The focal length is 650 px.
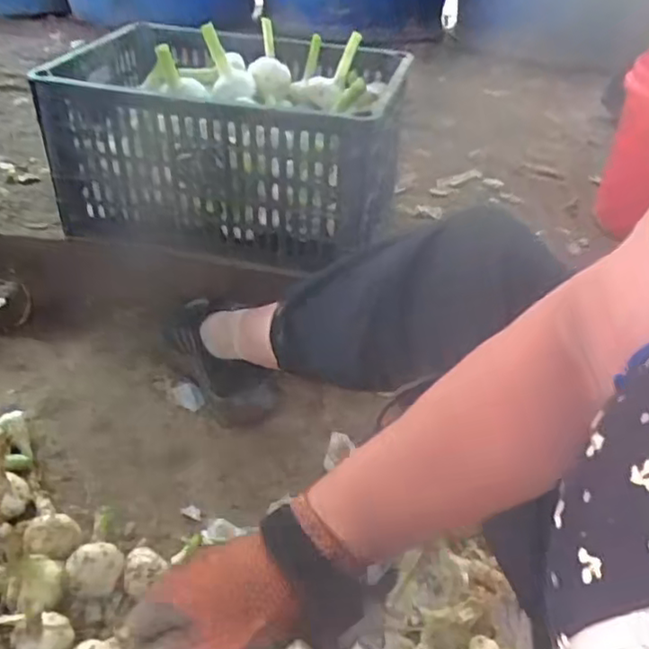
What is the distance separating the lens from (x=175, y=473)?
715 mm

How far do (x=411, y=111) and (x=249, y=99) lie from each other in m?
0.680

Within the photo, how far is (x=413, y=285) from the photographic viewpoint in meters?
0.569

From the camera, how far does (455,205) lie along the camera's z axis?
41.73 inches

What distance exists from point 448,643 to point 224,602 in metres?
0.302

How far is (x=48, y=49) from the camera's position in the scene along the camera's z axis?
1722 millimetres

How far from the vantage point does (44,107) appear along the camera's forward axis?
830mm

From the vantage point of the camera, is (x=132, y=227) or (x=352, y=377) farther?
(x=132, y=227)

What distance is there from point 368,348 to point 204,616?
354mm

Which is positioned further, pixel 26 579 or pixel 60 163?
pixel 60 163

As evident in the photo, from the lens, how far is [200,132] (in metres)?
0.790

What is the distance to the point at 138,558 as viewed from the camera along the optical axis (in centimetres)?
58.2

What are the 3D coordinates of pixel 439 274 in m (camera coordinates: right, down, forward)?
(0.099, -0.043, 0.559)

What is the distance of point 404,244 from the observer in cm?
56.0

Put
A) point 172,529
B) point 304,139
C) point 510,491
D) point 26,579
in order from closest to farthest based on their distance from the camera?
point 510,491 < point 26,579 < point 172,529 < point 304,139

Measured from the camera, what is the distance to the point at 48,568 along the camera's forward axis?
583mm

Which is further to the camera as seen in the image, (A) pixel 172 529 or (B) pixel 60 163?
(B) pixel 60 163

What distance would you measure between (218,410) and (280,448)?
94mm

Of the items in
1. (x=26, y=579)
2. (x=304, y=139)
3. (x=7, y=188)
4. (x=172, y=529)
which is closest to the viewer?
(x=26, y=579)

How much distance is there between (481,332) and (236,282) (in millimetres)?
397

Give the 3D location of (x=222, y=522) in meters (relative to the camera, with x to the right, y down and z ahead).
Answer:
(-0.106, 0.206, 0.664)

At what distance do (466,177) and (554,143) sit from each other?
36.5 cm

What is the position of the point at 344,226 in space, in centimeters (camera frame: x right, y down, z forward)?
(2.5, -12.1, 79.7)
